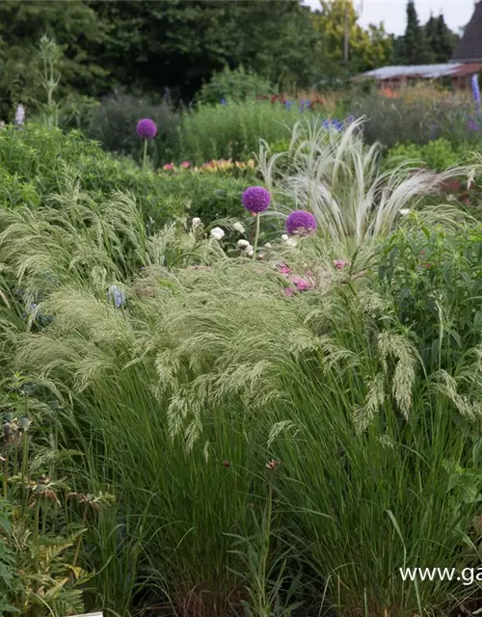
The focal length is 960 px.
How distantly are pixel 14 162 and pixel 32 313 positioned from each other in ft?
6.48

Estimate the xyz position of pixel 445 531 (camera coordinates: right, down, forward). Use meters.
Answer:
(0.57, 0.62, 2.68)

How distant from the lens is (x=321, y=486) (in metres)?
2.73

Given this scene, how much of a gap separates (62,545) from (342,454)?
34.9 inches

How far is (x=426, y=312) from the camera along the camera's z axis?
2.97 m

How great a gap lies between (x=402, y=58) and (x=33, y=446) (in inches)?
2560

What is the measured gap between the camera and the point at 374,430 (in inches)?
105

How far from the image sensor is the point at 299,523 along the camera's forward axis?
299 centimetres

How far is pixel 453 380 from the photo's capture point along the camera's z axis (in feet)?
8.41

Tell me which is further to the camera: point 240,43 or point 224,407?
point 240,43

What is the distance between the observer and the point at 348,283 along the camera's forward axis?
2.89 meters

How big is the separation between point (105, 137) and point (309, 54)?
13241 millimetres

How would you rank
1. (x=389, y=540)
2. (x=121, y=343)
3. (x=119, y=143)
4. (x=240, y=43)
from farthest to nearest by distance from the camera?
(x=240, y=43) > (x=119, y=143) > (x=121, y=343) > (x=389, y=540)

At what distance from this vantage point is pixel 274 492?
312 centimetres

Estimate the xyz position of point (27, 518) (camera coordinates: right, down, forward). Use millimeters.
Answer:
(-620, 609, 2799)

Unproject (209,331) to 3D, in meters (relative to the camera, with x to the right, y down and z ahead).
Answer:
(-0.10, 0.07, 2.95)

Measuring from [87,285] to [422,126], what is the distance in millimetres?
7999

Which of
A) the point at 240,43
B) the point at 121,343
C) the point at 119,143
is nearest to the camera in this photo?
the point at 121,343

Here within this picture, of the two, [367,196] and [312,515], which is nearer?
[312,515]

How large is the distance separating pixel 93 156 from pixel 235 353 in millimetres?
3274

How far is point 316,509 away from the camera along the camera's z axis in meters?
2.77

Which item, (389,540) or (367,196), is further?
(367,196)

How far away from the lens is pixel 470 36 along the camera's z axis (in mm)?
48125
